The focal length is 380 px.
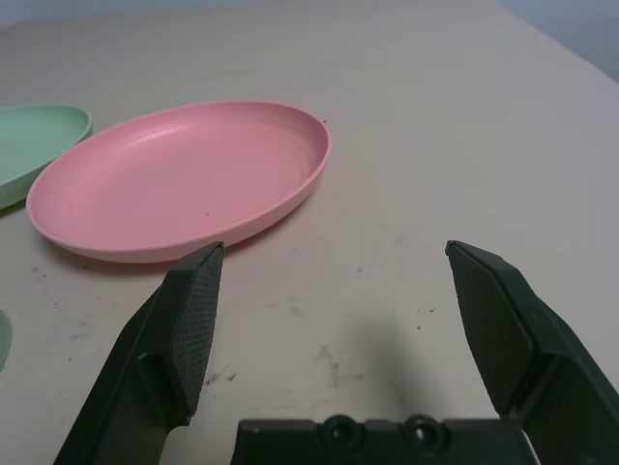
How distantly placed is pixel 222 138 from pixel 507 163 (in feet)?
0.654

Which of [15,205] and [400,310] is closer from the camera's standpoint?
[400,310]

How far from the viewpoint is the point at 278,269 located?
0.189 metres

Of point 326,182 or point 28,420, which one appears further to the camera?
point 326,182

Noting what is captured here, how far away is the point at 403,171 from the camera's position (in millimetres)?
245

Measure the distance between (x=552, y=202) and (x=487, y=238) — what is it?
0.171 ft

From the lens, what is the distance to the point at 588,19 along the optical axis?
0.758 m

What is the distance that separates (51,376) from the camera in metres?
0.150

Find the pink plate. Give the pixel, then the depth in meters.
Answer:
(183, 184), 0.246 meters

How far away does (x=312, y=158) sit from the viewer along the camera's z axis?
0.250 m

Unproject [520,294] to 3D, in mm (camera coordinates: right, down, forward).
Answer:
(51, 15, 88)

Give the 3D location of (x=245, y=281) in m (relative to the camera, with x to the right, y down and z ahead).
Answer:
(-0.029, 0.024, 0.184)

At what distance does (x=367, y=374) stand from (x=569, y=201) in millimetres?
156

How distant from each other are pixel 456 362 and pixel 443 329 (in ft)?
0.049

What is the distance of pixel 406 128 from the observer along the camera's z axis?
0.291m

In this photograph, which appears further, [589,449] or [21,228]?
[21,228]

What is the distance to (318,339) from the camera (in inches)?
6.13

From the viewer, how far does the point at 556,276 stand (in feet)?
0.555
